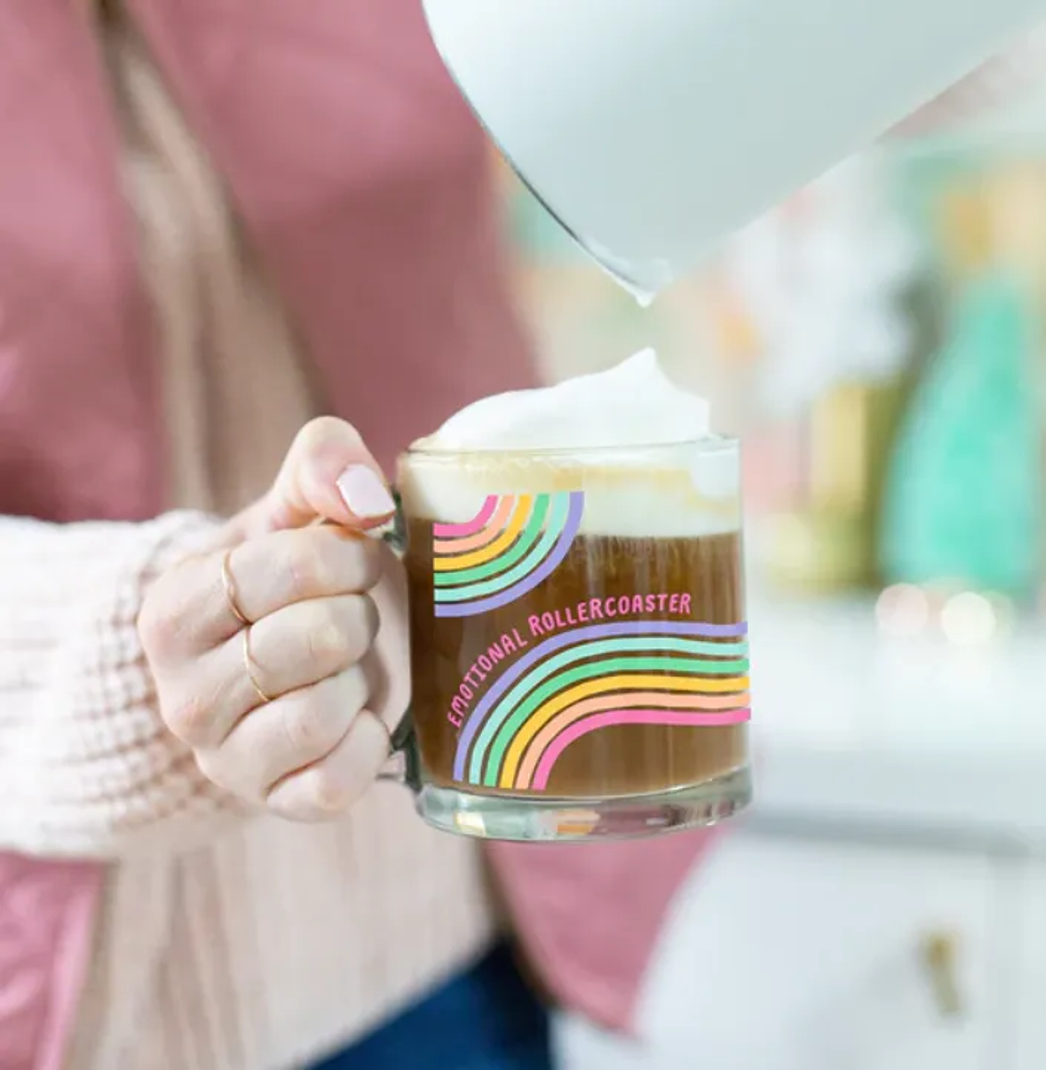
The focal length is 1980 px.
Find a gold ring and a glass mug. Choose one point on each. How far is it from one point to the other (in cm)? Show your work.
Gold ring: at (232, 589), depth ≈ 47.4 cm
Glass mug: at (574, 640), depth ≈ 47.1 cm
Offset across the image ≈ 8.3 cm
Depth offset = 47.4 - 47.1 = 0.3 cm
Straight-line distance = √(offset across the image² + depth offset²) = √(8.3² + 0.3²) = 8.3 cm
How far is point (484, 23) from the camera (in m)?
0.450
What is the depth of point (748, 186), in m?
0.469
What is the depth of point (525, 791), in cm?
48.2
